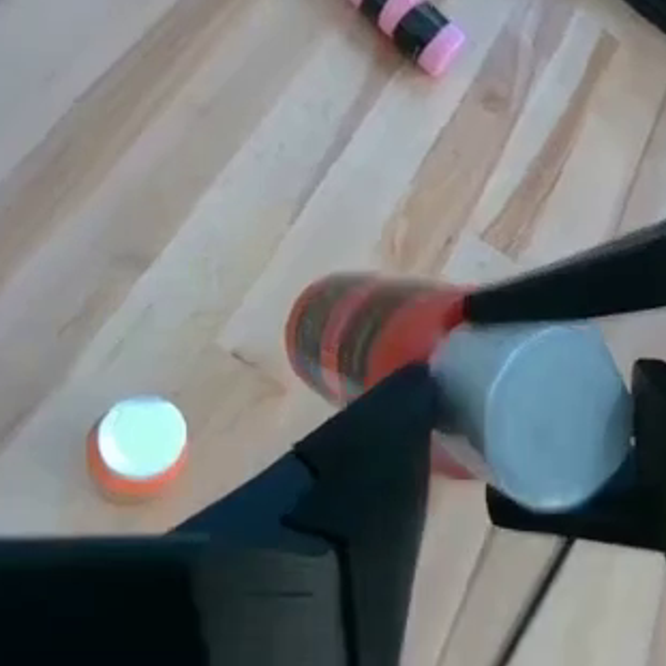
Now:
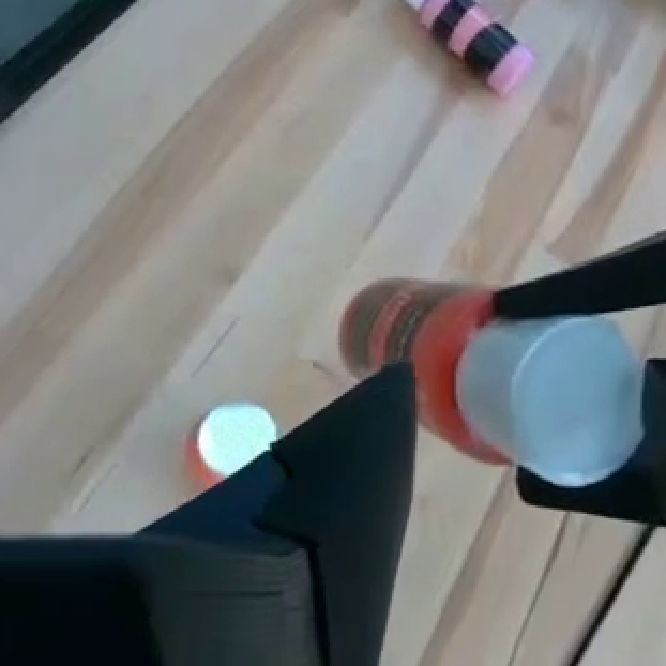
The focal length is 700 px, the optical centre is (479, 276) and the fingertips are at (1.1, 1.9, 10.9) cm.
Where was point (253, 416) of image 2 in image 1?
[161, 410]
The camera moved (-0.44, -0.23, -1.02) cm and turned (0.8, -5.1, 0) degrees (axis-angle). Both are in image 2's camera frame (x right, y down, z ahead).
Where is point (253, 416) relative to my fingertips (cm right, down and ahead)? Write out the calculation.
Same point in image 1: (161, 410)
Lens distortion: small, but the shift is too small to rely on once the turn is undone
Depth by eye ≈ 25.6 cm
Right of the camera = (x − centre x) × depth / focal length = (253 − 479) × 25.6 / 700 = -8.3 cm
Down from the camera = (y − centre y) × depth / focal length = (416 − 276) × 25.6 / 700 = 5.1 cm
From the fingertips = (right, down, depth) − fingertips = (-8.3, 5.1, 25.6) − (1.1, 1.9, 10.9) = (-9.4, 3.2, 14.7) cm
If I closed now, would that point be between the fingertips? no
